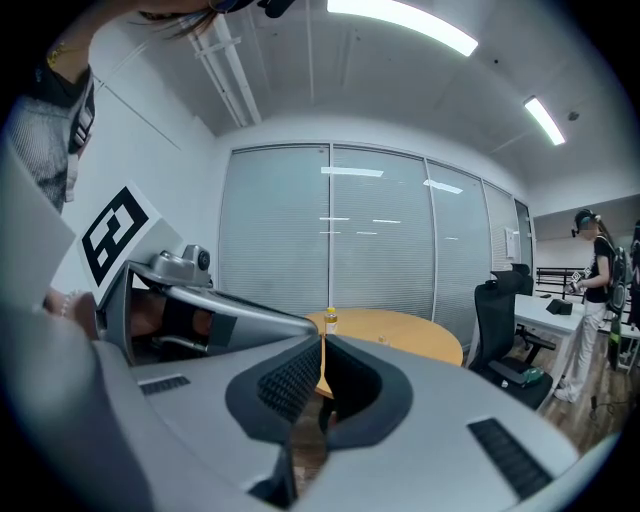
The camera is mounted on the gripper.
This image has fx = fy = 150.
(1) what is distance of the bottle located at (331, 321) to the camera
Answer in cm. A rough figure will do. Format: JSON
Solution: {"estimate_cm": 74}
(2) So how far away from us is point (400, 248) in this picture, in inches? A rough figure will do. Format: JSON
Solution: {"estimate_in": 53}
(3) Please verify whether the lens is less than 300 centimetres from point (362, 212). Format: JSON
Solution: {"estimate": true}
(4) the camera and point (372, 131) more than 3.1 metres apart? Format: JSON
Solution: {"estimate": false}
